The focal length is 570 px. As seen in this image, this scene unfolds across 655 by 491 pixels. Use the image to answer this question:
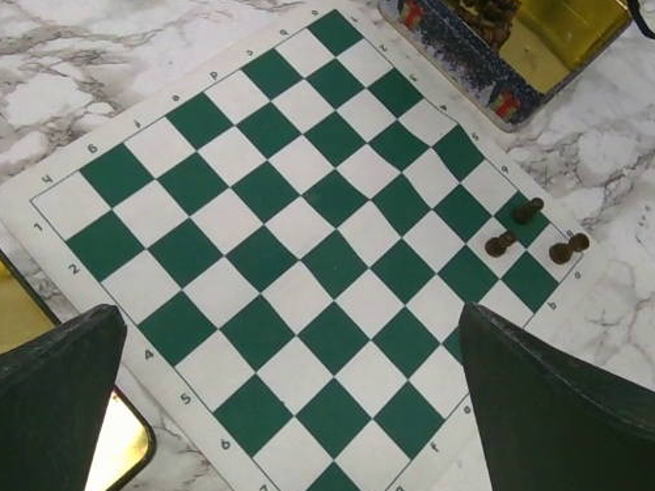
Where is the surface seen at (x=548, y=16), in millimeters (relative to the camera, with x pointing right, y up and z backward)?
(213, 222, -548)

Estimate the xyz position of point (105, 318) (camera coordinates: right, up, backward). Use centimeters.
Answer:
(-5.4, -1.8, -13.5)

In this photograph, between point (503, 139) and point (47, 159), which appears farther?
point (503, 139)

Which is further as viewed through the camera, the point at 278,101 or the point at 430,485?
the point at 278,101

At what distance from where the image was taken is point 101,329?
0.433 ft

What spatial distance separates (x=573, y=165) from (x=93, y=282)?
0.399 m

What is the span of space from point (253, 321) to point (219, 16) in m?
0.257

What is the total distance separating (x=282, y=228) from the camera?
0.406 m

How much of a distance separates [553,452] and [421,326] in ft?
1.032

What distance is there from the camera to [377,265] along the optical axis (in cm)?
41.5

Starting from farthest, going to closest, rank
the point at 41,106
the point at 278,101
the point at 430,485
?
the point at 278,101 > the point at 41,106 > the point at 430,485

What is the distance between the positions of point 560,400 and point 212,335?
301 millimetres

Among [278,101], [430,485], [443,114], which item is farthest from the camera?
[443,114]

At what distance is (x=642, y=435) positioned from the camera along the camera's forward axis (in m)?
0.068

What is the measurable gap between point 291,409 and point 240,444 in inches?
1.51

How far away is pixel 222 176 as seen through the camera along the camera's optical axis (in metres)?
0.411

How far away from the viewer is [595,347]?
1.430ft

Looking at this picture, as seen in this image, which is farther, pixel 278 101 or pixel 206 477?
pixel 278 101

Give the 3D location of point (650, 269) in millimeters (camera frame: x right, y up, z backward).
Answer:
(270, -20, -475)

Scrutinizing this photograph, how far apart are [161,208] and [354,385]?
7.02 inches

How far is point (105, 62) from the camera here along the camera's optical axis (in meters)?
0.422

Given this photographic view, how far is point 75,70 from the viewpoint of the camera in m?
0.414

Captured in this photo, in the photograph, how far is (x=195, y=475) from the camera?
1.108 feet
